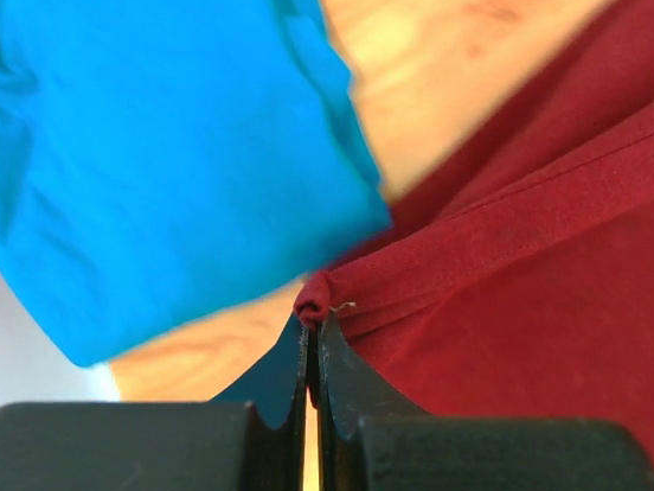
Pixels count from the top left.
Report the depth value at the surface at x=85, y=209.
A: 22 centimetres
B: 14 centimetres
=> A: 22 centimetres
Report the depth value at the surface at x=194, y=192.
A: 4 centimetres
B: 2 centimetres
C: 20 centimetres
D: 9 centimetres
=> C: 20 centimetres
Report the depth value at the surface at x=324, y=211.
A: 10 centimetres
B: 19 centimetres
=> B: 19 centimetres
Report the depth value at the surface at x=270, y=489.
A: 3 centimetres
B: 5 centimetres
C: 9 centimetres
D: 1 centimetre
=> B: 5 centimetres
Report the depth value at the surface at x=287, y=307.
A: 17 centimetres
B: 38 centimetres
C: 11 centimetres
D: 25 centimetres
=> D: 25 centimetres
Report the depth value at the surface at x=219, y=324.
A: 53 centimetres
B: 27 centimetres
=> B: 27 centimetres
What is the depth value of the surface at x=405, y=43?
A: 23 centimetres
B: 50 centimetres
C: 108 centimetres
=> A: 23 centimetres
